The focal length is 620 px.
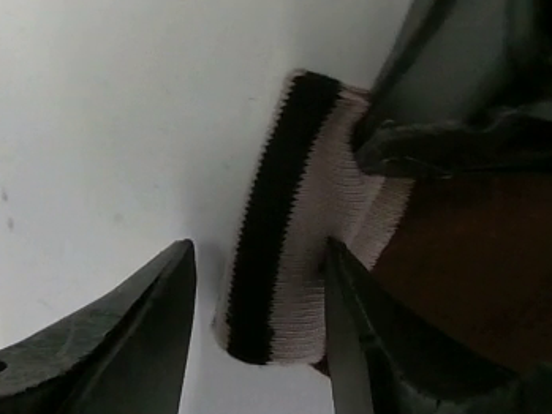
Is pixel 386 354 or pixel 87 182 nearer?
pixel 386 354

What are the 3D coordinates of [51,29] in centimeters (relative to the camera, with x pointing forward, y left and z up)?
(14.2, 5.2, 4.1)

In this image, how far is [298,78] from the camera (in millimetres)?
138

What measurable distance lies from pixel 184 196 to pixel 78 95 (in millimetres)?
36

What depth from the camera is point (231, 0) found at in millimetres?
141

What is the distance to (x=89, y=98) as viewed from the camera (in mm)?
148

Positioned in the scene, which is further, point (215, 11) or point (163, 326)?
point (215, 11)

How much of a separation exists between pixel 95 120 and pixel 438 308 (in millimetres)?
101

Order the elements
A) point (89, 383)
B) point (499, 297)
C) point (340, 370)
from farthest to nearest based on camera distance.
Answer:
1. point (499, 297)
2. point (340, 370)
3. point (89, 383)

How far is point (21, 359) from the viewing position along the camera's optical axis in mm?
81

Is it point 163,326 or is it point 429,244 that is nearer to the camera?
point 163,326

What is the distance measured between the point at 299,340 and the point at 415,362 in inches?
2.92

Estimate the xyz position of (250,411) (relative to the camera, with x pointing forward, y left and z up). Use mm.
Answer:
(185, 7, -60)

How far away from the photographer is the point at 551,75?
0.195 feet

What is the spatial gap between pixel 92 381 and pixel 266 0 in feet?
0.322

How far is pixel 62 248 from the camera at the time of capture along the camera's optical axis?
0.533ft

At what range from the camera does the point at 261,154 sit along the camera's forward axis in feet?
0.461

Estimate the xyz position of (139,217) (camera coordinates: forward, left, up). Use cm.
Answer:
(16.0, 3.5, -0.3)

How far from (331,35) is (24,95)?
0.244ft

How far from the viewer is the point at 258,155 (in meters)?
0.155

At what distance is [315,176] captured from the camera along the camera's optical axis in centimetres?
14.0

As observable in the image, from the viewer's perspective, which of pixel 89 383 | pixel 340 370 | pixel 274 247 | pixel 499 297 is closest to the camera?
pixel 89 383

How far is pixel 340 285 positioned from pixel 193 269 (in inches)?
1.67
